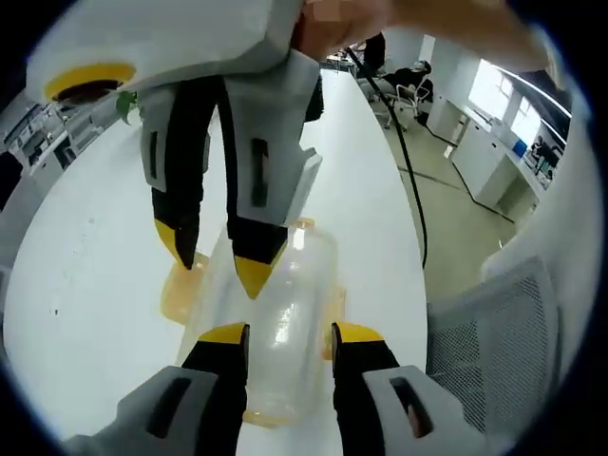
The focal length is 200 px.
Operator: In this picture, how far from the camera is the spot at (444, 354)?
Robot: 17.6 centimeters.
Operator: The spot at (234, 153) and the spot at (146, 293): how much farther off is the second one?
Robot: 13.0 centimeters.
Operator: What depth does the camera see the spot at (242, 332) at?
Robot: 9.3 centimeters.
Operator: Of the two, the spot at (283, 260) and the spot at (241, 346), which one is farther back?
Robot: The spot at (283, 260).
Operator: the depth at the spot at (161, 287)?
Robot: 20.4 centimeters.
